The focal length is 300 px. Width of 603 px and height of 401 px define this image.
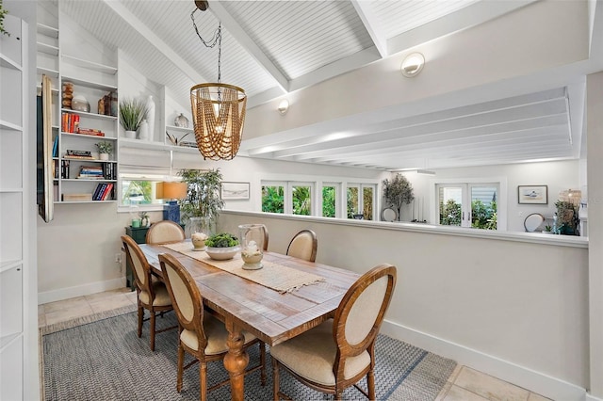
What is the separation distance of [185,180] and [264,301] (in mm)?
3343

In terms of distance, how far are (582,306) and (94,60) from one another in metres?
5.61

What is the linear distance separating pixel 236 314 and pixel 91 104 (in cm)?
394

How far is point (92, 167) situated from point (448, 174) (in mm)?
8435

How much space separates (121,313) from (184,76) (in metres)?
3.18

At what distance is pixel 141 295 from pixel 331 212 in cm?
580

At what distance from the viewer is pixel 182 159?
4.84 meters

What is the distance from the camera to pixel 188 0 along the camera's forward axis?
3.06 meters

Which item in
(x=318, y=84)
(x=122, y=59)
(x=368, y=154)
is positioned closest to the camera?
(x=318, y=84)

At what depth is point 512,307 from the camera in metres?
2.14

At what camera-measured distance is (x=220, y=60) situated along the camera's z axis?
11.9ft

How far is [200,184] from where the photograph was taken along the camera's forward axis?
4.51 meters

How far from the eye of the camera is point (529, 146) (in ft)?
16.6

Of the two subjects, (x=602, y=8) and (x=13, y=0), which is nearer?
(x=602, y=8)

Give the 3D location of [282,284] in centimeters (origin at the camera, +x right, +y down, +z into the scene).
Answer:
(-13, 57, 200)

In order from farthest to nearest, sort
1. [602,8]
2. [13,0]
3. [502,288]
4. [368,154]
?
[368,154]
[502,288]
[13,0]
[602,8]

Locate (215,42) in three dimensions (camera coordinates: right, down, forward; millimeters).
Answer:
(-999, -1829, 3439)

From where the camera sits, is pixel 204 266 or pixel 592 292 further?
pixel 204 266

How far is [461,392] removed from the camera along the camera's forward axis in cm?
202

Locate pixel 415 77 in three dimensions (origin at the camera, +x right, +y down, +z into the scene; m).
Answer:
(0.95, -1.03, 2.48)

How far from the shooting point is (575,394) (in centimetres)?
191

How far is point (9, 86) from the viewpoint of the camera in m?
1.48

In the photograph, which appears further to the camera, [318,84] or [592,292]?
[318,84]
